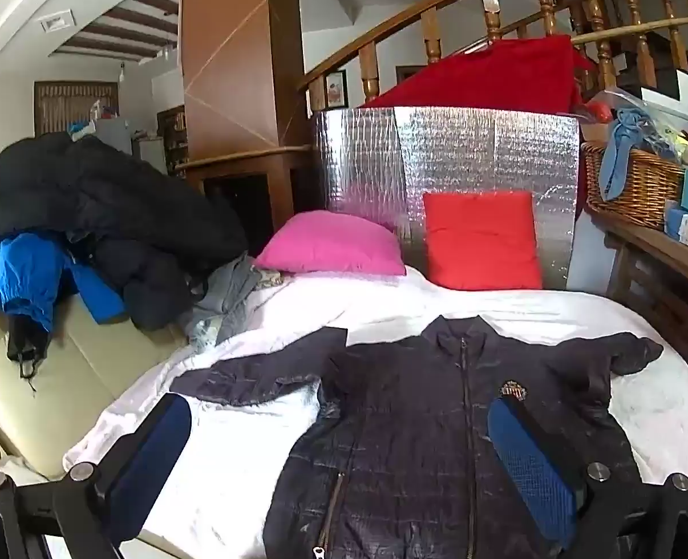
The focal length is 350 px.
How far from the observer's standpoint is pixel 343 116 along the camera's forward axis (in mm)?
1177

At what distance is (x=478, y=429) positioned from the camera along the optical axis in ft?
1.492

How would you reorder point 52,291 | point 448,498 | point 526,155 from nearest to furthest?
1. point 448,498
2. point 52,291
3. point 526,155

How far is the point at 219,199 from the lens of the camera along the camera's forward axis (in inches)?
42.06

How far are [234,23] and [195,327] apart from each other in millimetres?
1024

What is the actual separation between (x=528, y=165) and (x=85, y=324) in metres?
1.396

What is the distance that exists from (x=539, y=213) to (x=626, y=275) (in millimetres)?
472

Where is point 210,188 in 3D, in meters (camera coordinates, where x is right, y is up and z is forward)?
(-0.462, 0.320, 1.127)

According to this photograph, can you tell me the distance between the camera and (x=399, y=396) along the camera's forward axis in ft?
1.847

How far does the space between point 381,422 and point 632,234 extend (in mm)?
895

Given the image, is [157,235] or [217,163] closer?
[157,235]

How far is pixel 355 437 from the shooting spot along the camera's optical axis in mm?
467

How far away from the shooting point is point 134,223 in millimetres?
616

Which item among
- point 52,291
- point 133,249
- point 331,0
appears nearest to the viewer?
point 52,291

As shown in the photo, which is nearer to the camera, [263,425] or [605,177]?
[263,425]

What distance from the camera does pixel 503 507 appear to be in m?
0.321

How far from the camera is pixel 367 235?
93.9 centimetres

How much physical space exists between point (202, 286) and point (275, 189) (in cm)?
46.3

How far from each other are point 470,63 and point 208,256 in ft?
3.569

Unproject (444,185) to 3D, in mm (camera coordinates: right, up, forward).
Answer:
(366, 346, 1210)

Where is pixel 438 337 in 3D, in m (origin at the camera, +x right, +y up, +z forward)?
(0.196, -0.119, 0.703)

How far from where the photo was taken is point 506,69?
0.996m

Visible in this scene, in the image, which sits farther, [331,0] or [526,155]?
[331,0]
